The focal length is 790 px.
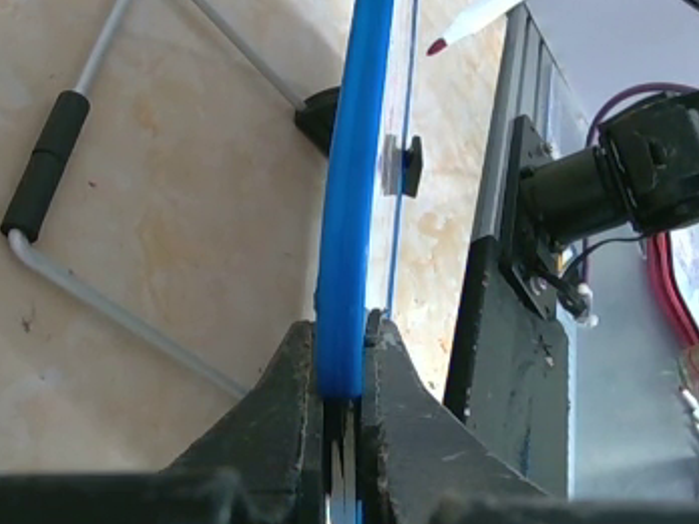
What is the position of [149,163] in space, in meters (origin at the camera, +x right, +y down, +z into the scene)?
(-0.070, -0.034, 0.272)

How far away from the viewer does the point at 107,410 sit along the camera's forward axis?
0.743 ft

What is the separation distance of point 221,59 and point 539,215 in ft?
1.03

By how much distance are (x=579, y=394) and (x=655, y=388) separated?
23.3cm

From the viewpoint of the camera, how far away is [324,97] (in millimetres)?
375

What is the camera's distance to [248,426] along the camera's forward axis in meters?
0.09

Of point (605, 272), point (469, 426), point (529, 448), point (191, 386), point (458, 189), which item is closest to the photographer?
point (191, 386)

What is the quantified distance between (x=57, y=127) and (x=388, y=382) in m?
0.17

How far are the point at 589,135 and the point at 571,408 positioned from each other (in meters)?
0.39

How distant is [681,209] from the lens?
0.52 metres

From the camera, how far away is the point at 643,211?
528 millimetres

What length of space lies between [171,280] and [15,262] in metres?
0.06

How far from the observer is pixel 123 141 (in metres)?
0.27

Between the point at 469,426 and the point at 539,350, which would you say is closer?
the point at 469,426

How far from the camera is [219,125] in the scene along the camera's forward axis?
31.3 cm

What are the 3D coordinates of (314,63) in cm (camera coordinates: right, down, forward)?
(-1.8, -10.1, 39.7)

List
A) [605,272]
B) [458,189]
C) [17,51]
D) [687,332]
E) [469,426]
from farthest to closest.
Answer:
[687,332] → [605,272] → [458,189] → [469,426] → [17,51]

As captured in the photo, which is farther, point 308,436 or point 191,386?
point 191,386

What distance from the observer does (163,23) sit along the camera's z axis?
303 millimetres

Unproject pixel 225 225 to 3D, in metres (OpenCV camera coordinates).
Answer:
(-0.047, -0.014, 0.297)

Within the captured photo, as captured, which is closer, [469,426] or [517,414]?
[469,426]

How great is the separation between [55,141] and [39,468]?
9.6 centimetres

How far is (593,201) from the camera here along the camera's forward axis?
0.55m
